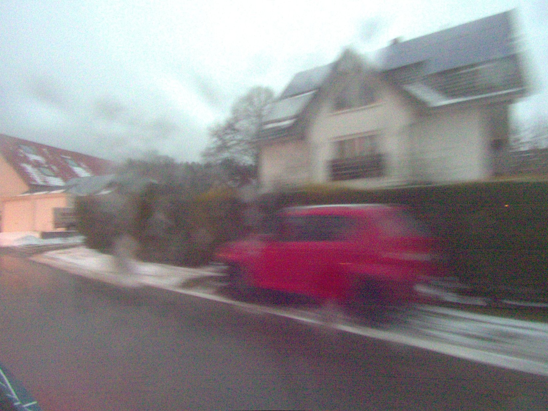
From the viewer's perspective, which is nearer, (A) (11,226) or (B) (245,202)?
(B) (245,202)

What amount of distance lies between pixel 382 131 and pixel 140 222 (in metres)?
9.76

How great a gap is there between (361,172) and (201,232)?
7.69 metres

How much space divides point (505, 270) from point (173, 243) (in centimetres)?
799

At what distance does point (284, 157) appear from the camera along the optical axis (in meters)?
17.3

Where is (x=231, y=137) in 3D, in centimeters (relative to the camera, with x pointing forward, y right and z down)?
(3635, -455, -702)

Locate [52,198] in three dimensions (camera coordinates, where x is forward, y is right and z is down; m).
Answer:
(22.05, -14.30, -0.44)

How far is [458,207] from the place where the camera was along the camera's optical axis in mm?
5454

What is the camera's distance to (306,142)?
16692mm

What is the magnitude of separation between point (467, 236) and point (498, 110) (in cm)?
190

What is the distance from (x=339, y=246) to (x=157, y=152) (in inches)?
997

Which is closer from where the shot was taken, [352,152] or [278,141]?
[352,152]

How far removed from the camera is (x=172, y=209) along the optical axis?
31.8 ft

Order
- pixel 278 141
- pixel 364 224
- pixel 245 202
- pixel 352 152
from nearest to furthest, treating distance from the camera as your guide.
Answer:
pixel 364 224
pixel 245 202
pixel 352 152
pixel 278 141

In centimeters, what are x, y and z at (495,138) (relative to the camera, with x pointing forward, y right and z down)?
(520, 336, -99)

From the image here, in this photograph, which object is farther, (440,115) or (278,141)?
(278,141)

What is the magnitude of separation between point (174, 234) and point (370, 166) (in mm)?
8239

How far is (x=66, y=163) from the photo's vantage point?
37.3m

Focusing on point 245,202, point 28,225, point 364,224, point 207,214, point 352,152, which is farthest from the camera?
point 28,225

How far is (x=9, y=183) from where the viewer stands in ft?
101

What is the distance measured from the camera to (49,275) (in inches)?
861

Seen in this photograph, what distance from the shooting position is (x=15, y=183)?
101 feet

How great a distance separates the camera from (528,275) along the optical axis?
5.02 m
